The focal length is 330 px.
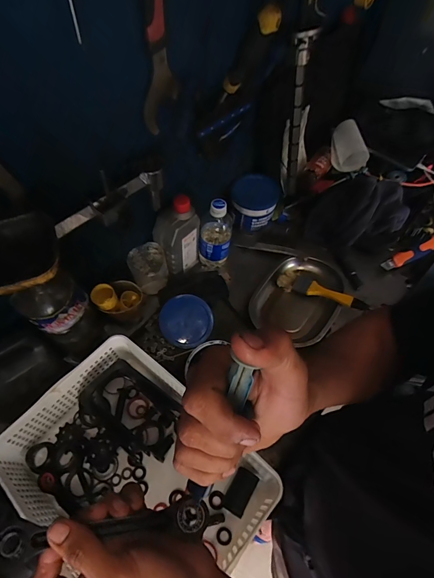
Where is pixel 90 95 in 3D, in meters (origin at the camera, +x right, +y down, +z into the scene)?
(-0.156, -0.239, 0.412)

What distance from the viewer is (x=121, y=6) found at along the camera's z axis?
361 mm

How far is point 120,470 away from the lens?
0.484 m

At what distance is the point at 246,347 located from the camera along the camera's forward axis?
0.611ft

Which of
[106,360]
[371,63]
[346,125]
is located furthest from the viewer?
[346,125]

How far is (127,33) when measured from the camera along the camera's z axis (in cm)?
38.3

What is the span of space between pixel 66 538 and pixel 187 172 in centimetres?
54.7

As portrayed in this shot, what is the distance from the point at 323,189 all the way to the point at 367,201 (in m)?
0.103

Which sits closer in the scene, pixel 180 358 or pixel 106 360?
pixel 106 360

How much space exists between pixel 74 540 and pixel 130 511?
4.5 centimetres

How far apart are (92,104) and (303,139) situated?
1.760 ft

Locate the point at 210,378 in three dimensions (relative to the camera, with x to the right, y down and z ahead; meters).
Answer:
(-0.004, 0.056, 0.206)

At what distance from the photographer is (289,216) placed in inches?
30.88

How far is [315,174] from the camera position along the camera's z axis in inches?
30.83

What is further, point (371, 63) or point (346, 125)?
point (346, 125)

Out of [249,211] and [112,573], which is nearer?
[112,573]

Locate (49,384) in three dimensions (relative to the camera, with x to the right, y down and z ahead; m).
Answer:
(-0.261, 0.150, 0.502)

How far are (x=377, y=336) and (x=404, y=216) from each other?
475mm

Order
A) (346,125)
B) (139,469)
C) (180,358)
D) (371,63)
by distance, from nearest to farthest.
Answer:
(139,469)
(180,358)
(371,63)
(346,125)

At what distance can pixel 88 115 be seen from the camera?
1.390 ft

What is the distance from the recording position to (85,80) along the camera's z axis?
0.403 metres

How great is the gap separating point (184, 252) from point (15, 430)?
1.325 feet

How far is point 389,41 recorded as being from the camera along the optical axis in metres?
0.612
